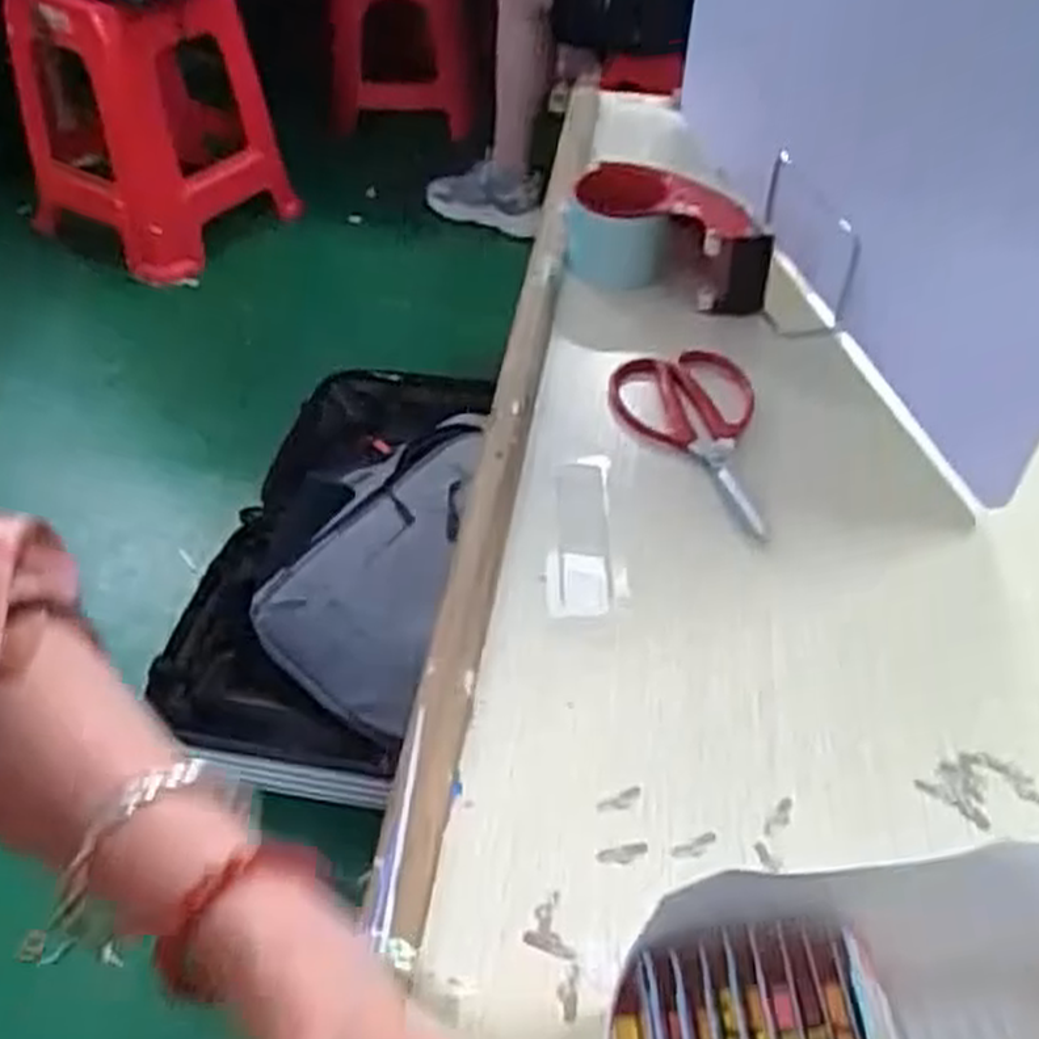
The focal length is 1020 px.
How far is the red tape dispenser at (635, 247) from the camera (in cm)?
80.4
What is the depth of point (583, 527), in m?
0.62
